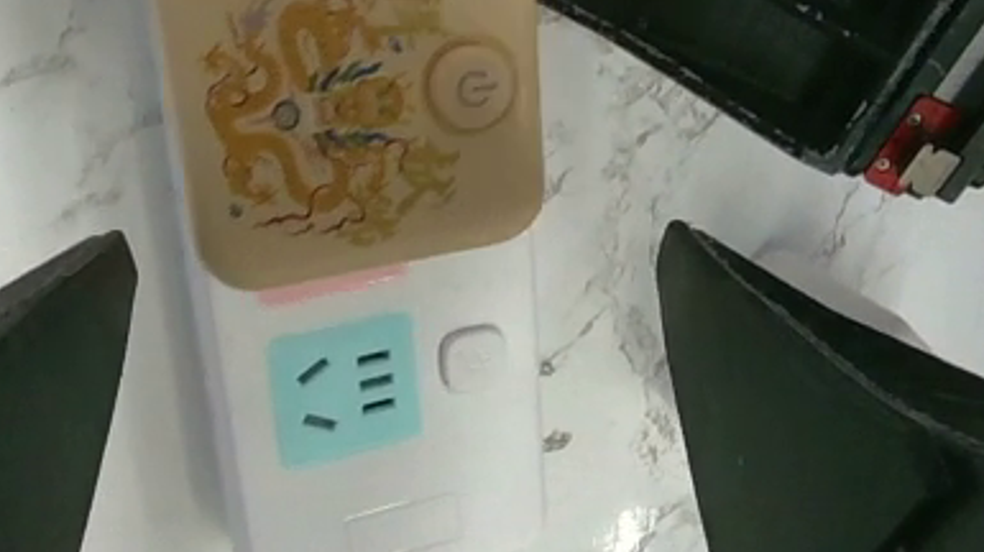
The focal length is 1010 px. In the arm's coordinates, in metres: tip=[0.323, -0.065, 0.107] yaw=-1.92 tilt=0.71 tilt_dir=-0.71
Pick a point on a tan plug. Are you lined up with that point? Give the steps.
Tan plug: at (341, 85)
Where the gripper would land, going straight down: (384, 248)
Offset right in the picture ≈ -0.007 m
Offset up in the picture ≈ 0.025 m
Picture right, in the arm's axes = (cos(yaw), sin(yaw)) = (cos(-1.92), sin(-1.92)) = (-0.342, -0.940)
Picture up, in the arm's axes = (-sin(yaw), cos(yaw)) = (0.940, -0.342)
Move = offset right * picture right + offset up * picture up = -0.007 * (-0.342, -0.940) + 0.025 * (0.940, -0.342) = (0.026, -0.002) m
Target = tip + move = (0.323, -0.065) + (0.026, -0.002) = (0.349, -0.067) m
Length of the move = sqrt(0.026^2 + (-0.002)^2) = 0.026 m
Lined up (within 0.02 m)? 0.026 >= 0.02, so no
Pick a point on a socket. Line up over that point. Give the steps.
Socket: at (351, 415)
Where the gripper would land, going straight down: (384, 248)
Offset right in the picture ≈ 0.011 m, after correcting for the viewing angle (in raw pixels, the point is left of the landing spot)
Offset up in the picture ≈ -0.064 m
Picture right, in the arm's axes = (cos(yaw), sin(yaw)) = (cos(-1.92), sin(-1.92)) = (-0.342, -0.940)
Picture up, in the arm's axes = (-sin(yaw), cos(yaw)) = (0.940, -0.342)
Move = offset right * picture right + offset up * picture up = 0.011 * (-0.342, -0.940) + (-0.064) * (0.940, -0.342) = (-0.064, 0.012) m
Target = tip + move = (0.323, -0.065) + (-0.064, 0.012) = (0.259, -0.053) m
Length of the move = sqrt((-0.064)^2 + 0.012^2) = 0.065 m
Lined up before moving (within 0.02 m)? 0.065 >= 0.02, so no
